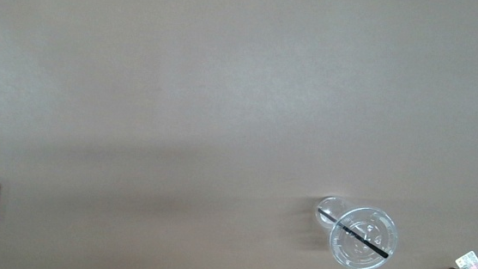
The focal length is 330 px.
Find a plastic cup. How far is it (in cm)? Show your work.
Pixel: (361, 232)
Endpoints: (344, 265), (362, 207)
Apparent size = sqrt((362 - 344)^2 + (265 - 207)^2) = 61 px
True size: about 8.9 cm
Depth = focal length * true size / apparent size = 330 * 8.9 / 61 = 48.1 cm
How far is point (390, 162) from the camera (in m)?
0.601
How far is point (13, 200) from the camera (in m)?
0.637
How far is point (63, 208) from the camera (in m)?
0.637
